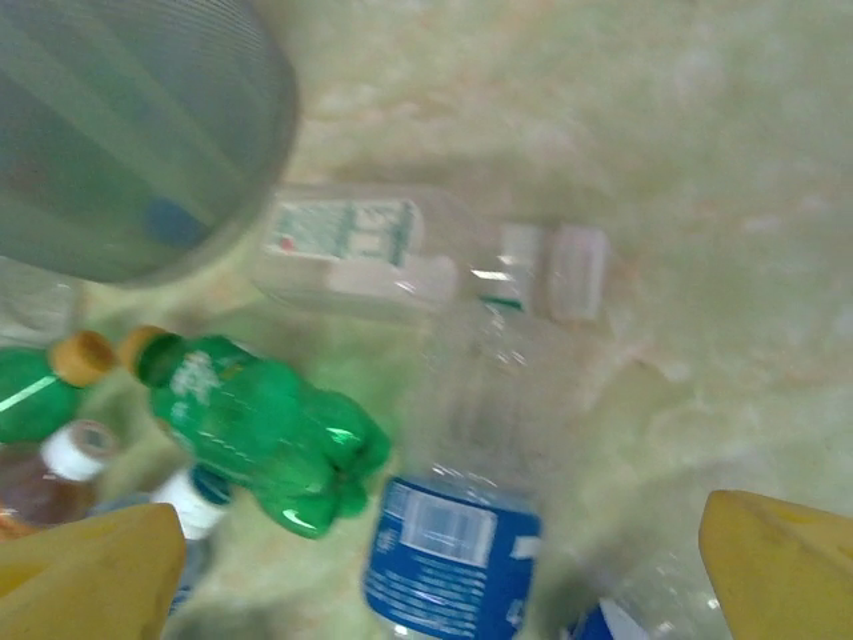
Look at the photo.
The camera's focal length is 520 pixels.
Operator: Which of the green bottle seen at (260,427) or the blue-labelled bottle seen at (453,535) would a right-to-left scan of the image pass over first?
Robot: the blue-labelled bottle
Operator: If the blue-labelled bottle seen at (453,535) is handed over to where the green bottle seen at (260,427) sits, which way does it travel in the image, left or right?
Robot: left
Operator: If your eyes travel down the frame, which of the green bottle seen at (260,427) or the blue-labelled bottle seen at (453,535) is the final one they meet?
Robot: the blue-labelled bottle
